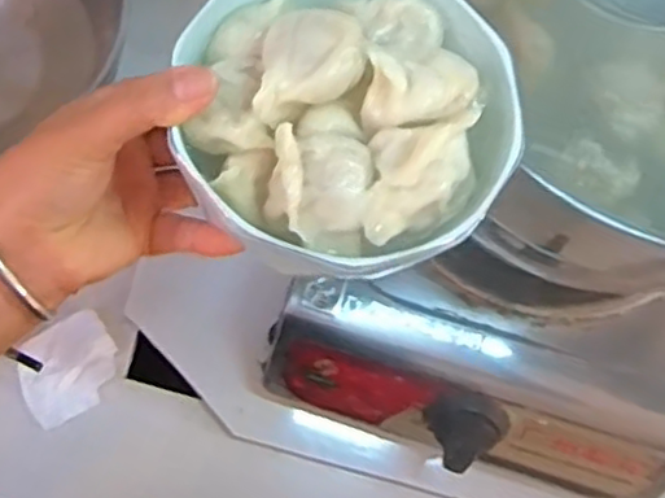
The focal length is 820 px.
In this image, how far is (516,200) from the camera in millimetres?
536

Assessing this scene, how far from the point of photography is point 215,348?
663 millimetres

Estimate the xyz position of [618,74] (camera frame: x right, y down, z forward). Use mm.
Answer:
(170, -106, 532)

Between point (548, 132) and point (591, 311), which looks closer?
point (548, 132)

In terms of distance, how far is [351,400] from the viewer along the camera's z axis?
603 millimetres

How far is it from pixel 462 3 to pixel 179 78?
123 mm

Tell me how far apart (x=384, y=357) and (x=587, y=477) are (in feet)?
0.576

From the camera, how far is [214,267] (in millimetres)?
664

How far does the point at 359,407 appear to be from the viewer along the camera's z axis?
2.009 feet

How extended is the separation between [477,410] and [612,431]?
9.0 cm

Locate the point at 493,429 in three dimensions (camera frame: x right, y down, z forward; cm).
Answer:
(10.5, 12.2, 58.2)

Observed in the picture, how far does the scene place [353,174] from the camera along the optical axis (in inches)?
12.55

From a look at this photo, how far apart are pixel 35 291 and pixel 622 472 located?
17.75 inches

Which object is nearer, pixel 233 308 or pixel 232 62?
pixel 232 62

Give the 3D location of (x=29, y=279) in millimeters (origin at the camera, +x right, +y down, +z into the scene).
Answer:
(-125, 13, 324)

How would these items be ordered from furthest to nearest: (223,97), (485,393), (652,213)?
(485,393) → (652,213) → (223,97)

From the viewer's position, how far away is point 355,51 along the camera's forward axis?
32.7 cm

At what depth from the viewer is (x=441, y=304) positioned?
0.581 meters

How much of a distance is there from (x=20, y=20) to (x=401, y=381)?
402mm

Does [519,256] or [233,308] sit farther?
[233,308]

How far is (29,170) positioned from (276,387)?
348 mm

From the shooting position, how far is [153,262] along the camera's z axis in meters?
0.653

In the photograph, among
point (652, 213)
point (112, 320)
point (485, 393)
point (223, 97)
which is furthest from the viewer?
point (112, 320)
